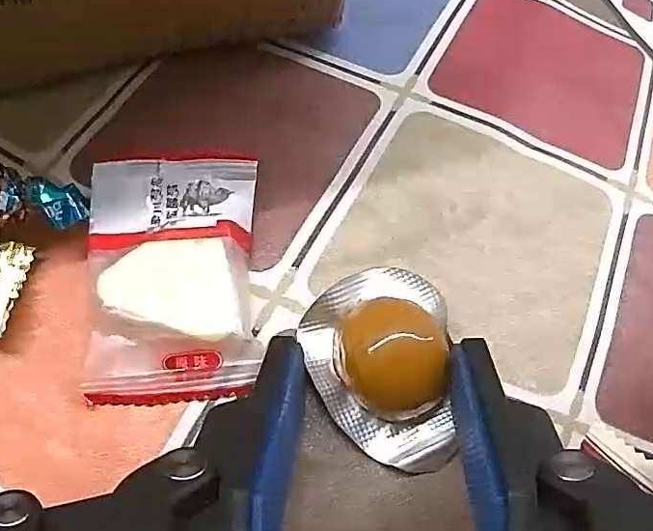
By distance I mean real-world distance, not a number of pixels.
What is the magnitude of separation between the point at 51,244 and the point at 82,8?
6.4cm

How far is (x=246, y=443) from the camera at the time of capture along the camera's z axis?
9.0 centimetres

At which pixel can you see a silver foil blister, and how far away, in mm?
(392, 354), 118 mm

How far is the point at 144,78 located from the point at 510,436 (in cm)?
14.4

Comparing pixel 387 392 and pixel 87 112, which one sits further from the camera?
pixel 87 112

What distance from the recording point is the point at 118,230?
5.41 inches

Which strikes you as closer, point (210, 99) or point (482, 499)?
point (482, 499)

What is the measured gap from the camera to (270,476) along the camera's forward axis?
8.6cm

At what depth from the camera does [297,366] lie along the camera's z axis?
0.375 ft

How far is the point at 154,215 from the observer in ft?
0.457

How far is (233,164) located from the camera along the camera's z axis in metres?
0.149

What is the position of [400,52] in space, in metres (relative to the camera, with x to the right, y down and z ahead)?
(0.023, -0.068, 0.180)

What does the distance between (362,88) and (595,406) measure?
111 mm

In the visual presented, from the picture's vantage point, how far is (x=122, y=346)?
0.124 metres

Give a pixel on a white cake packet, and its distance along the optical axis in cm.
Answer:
[173,282], 12.9 cm

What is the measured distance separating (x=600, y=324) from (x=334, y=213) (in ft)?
0.244

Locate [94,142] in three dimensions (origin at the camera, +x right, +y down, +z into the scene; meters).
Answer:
(-0.067, -0.033, 0.157)

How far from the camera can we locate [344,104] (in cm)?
16.8

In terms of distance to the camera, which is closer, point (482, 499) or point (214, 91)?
point (482, 499)
